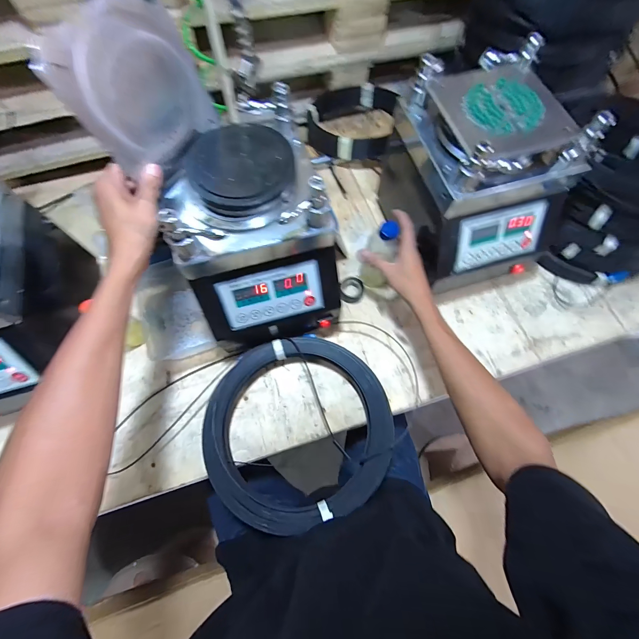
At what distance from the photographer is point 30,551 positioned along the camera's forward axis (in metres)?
0.207

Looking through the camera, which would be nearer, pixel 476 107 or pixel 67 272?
pixel 476 107

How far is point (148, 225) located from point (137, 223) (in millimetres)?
12

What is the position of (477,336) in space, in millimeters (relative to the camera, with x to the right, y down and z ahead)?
(316, 35, 603)

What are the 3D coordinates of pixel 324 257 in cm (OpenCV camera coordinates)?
(0.8, -9.4, 45.7)

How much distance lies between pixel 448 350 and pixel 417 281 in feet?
0.389

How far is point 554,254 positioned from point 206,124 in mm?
698

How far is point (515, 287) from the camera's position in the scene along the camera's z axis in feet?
2.106

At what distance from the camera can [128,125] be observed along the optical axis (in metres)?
0.364

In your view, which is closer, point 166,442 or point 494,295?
point 166,442

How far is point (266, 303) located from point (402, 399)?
306 millimetres

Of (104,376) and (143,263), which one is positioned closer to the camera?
(104,376)

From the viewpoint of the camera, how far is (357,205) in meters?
0.711

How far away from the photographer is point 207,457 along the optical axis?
19.77 inches

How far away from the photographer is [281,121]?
17.59 inches

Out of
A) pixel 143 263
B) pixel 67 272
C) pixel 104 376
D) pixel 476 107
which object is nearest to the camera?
pixel 104 376

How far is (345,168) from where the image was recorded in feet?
2.489

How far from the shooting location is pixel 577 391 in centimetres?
136.8

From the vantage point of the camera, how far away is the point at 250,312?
476 millimetres

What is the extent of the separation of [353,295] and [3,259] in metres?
0.539

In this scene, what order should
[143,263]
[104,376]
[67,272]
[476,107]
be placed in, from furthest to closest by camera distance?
[67,272] > [476,107] > [143,263] > [104,376]

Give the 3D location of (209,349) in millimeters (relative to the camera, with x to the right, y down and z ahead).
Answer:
(-212, 57, 577)

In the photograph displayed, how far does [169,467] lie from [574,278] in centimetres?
87.8
